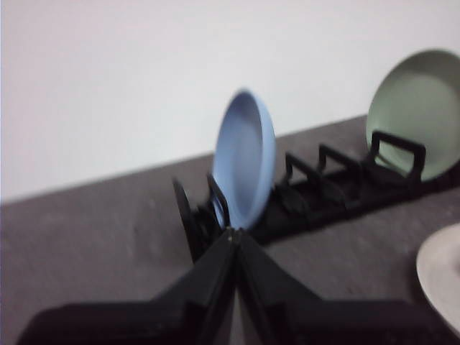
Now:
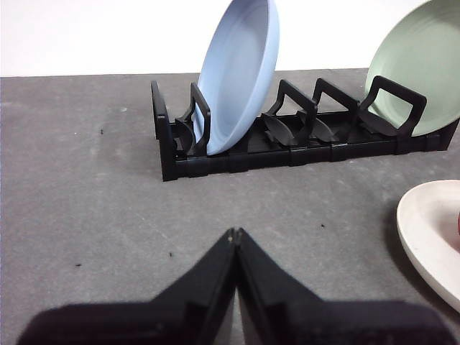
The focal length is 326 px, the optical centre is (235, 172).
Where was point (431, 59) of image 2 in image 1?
[421, 107]
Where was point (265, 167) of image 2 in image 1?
[286, 237]
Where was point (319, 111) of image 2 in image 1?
[328, 172]
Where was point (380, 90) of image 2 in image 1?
[381, 141]
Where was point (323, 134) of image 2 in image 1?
[335, 195]
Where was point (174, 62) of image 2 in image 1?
[190, 149]
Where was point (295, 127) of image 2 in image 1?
[308, 193]
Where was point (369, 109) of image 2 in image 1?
[376, 160]
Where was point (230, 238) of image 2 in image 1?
on the gripper
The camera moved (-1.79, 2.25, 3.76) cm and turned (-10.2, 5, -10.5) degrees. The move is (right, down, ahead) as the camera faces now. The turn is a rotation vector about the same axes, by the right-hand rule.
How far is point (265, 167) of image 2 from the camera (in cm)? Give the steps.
In image 1: (286, 237)
Lens distortion: small
Corrected for the turn = (286, 237) rotated by (10.2, -5, 10.5) degrees = (249, 183)
Disparity in x = 249 − 265 = -16 px
Pixels from centre = 249 − 235 = 14 px
Depth = (focal length × move right − pixels from centre × move ahead) / disparity = (326 × (-1.79) − 14 × 3.76) / (-16) = (-583.54 − 52.64) / (-16) = -636.18 / (-16) = 39.8 cm
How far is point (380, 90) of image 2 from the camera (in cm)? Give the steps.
In image 1: (381, 141)
Lens distortion: small
Corrected for the turn = (381, 141) rotated by (10.2, -5, 10.5) degrees = (360, 108)
Disparity in x = 360 − 380 = -20 px
Pixels from centre = 360 − 235 = 125 px
Depth = (focal length × move right − pixels from centre × move ahead) / disparity = (326 × (-1.79) − 125 × 3.76) / (-20) = (-583.54 − 470) / (-20) = -1053.54 / (-20) = 52.7 cm
